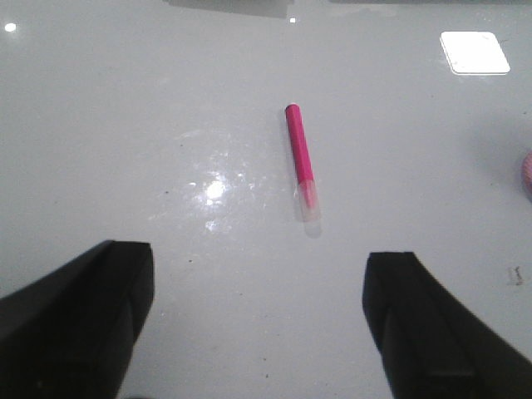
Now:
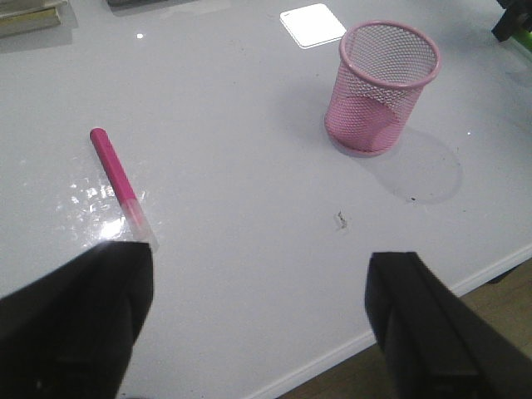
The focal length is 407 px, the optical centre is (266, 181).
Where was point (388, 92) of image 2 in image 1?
out of view
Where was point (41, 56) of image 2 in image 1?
[257, 23]
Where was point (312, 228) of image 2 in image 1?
[482, 272]
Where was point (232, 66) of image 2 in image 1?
[433, 79]
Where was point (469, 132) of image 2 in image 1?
out of view
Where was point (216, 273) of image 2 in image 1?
hidden
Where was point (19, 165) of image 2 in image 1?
[220, 117]
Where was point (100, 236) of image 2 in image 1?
[272, 205]
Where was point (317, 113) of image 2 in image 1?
[514, 154]
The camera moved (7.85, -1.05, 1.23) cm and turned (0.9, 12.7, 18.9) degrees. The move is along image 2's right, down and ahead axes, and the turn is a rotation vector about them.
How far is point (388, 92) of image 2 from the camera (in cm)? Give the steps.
Match in image 1: out of view, so can't triangulate
Depth ≈ 34.5 cm
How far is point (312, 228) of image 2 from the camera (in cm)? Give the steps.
Match in image 1: (482, 272)
Lens distortion: small
With the camera's turn undone = (482, 272) rotated by (-0.9, -12.7, -18.9) degrees = (395, 216)
Disparity in x = 395 − 312 = 83 px
Pixels from centre = 395 − 266 = 129 px
Depth = (focal length × move right − pixels from centre × move ahead) / disparity = (407 × 7.85 − 129 × 1.23) / 83 = (3194.95 − 158.67) / 83 = 3036.28 / 83 = 36.6 cm
